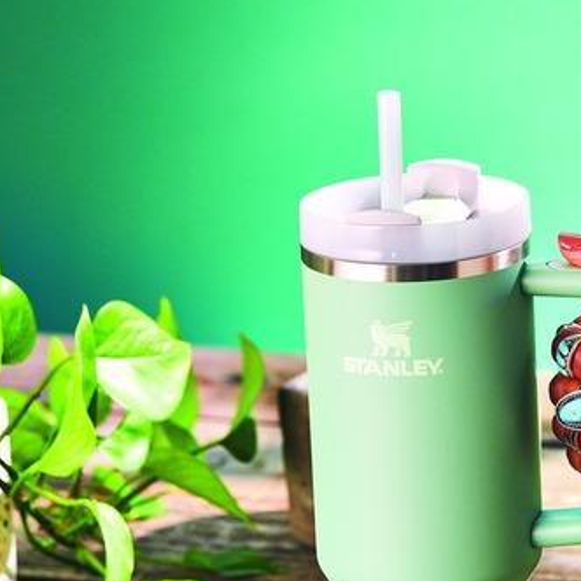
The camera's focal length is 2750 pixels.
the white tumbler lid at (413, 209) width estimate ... 4 inches.
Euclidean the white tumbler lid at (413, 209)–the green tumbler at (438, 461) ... 4 inches.
